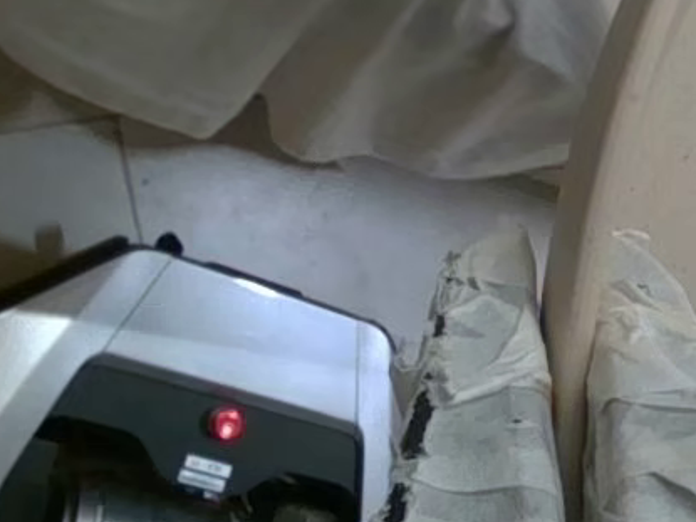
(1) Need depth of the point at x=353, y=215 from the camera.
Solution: about 1.224 metres
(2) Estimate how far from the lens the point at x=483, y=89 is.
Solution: about 0.827 metres
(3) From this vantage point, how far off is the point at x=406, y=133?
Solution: about 0.924 metres
